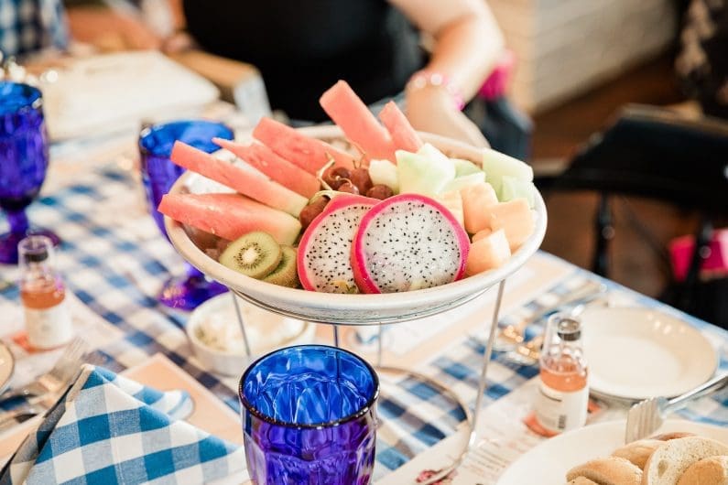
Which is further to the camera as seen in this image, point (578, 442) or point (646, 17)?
point (646, 17)

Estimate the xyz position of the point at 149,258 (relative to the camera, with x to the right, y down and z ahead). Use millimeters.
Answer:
(-334, 25, 1280)

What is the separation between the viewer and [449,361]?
1029 millimetres

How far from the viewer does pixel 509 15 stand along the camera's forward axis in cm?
367

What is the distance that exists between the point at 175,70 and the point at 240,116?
19 centimetres

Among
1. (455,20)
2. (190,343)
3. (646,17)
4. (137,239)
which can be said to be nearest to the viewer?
(190,343)

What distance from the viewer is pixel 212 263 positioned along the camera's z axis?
0.73 metres

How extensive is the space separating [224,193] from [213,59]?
110cm

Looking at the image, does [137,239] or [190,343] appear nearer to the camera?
[190,343]

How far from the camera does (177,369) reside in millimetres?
1003

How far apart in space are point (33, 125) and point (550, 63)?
9.87 feet

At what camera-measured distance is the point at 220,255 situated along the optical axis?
807 millimetres

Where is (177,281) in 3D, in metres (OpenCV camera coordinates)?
(-0.27, 0.06, 1.21)

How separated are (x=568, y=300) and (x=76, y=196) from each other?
0.89 m

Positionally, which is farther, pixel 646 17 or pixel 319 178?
pixel 646 17

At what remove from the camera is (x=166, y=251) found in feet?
4.25

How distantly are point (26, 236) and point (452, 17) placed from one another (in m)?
0.94

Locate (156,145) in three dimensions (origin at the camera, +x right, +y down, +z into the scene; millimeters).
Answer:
(-299, -140, 1185)

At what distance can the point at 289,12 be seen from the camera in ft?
6.02

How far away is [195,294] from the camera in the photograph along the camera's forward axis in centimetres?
117

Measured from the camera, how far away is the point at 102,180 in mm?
1528

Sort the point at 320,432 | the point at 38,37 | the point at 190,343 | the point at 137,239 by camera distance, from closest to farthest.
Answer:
the point at 320,432, the point at 190,343, the point at 137,239, the point at 38,37

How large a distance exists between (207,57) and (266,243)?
1257mm
